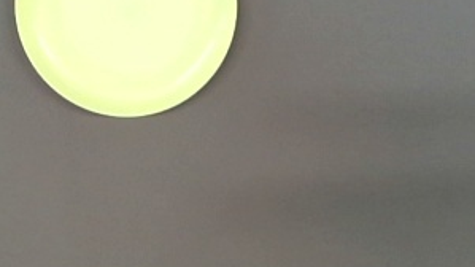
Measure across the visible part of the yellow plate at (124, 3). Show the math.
Physical size ≈ 18.6 cm
Opposite edges: (15, 5), (235, 5)
Size in the image = 235 - 15 = 220 px
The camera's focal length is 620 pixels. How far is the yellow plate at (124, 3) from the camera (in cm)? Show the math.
Distance from the camera = focal length * physical size / size in the image = 620 * 18.6 / 220 = 52.4 cm
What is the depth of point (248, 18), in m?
0.54
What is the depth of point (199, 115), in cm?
55.5
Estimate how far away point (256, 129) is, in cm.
55.8
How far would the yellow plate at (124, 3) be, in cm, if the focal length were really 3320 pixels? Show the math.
Distance from the camera = focal length * physical size / size in the image = 3320 * 18.6 / 220 = 280.7 cm
